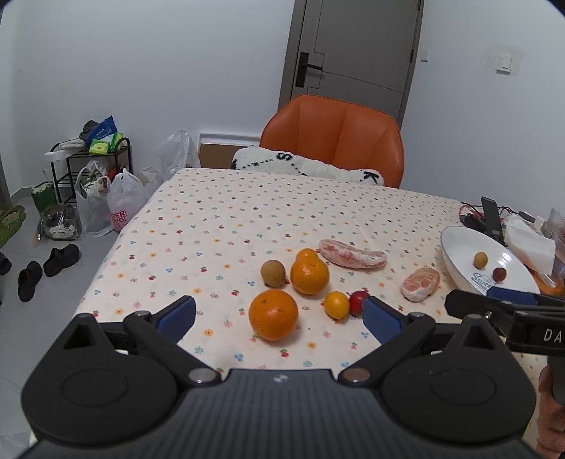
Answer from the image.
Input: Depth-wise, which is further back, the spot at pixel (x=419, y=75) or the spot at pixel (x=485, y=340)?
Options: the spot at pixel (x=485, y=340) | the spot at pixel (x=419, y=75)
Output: the spot at pixel (x=419, y=75)
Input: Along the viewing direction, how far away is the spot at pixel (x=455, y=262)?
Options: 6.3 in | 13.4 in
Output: 13.4 in
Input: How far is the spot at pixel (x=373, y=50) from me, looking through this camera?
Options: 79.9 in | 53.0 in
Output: 53.0 in
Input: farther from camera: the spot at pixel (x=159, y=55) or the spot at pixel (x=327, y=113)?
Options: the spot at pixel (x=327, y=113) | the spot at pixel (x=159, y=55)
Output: the spot at pixel (x=159, y=55)
